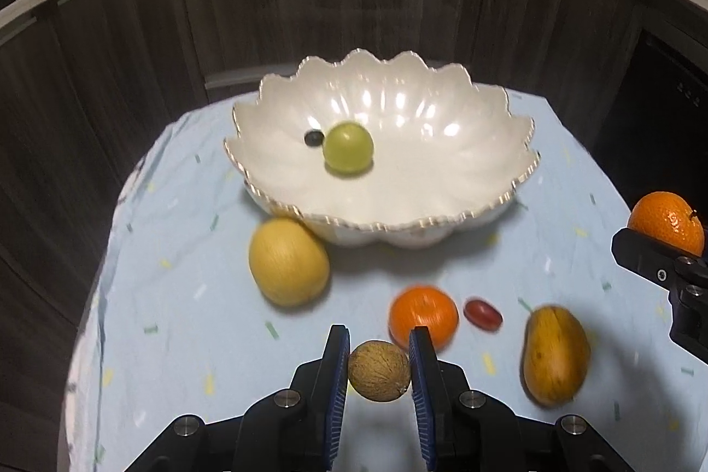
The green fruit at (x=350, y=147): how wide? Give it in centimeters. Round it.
About 5 centimeters.
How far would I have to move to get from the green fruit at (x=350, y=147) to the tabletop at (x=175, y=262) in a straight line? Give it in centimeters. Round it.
~18 centimeters
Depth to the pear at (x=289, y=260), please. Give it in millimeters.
Depth: 207 millimeters.
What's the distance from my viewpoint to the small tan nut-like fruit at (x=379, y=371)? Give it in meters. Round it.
0.11 meters from the camera.
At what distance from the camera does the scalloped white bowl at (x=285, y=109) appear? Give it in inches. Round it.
About 13 inches from the camera.
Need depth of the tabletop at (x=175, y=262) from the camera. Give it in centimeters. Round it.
It's roughly 25 centimeters from the lens.
